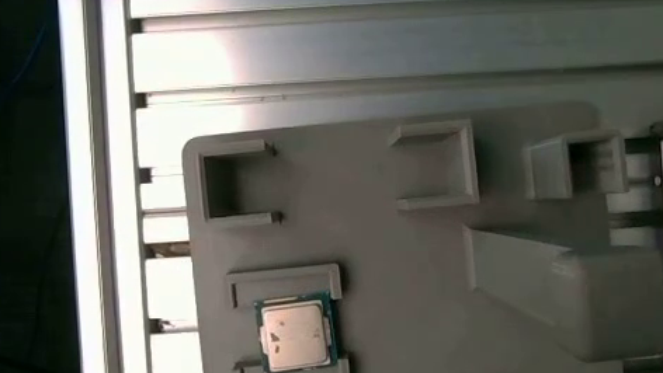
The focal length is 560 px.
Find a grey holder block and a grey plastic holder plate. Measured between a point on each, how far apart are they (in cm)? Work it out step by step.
Grey holder block: pixel (583, 173), depth ~ 27.7 cm
Grey plastic holder plate: pixel (417, 334), depth ~ 28.8 cm
Gap across the image ~ 11.7 cm
Depth gap = 28.8 - 27.7 = 1.1 cm
Total distance = sqrt(gap across the image**2 + depth gap**2) = sqrt(11.7**2 + 1.1**2) = 11.8 cm
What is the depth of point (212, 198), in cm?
25.6
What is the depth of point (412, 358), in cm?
28.8
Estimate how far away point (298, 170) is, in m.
0.287
